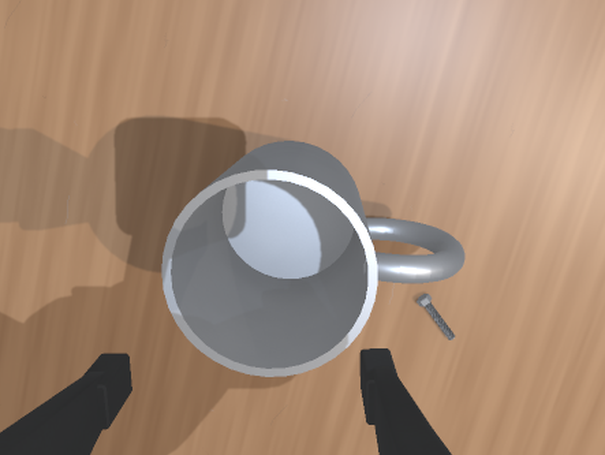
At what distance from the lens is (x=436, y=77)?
273 millimetres

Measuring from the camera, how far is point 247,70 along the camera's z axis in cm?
27.6

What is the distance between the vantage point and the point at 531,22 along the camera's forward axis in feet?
0.873

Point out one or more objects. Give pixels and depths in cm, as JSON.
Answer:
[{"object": "mug", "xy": [287, 261], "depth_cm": 29.2}, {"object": "bolt", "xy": [434, 314], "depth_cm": 29.4}]

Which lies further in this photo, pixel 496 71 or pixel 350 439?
pixel 350 439

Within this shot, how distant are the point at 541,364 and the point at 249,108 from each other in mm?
192

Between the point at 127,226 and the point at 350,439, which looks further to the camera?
the point at 350,439

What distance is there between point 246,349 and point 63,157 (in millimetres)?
144

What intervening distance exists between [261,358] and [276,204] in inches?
3.78

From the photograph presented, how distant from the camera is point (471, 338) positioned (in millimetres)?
302

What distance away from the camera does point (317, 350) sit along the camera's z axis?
20.6 centimetres

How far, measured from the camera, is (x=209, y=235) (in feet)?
0.845

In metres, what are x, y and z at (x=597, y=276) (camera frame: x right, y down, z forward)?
(0.143, 0.024, 0.291)

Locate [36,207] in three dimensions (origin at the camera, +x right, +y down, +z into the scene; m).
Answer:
(-0.130, -0.010, 0.296)

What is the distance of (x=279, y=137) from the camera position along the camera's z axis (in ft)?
0.928

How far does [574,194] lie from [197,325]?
0.188 meters

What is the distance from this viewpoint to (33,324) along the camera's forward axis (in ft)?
1.018
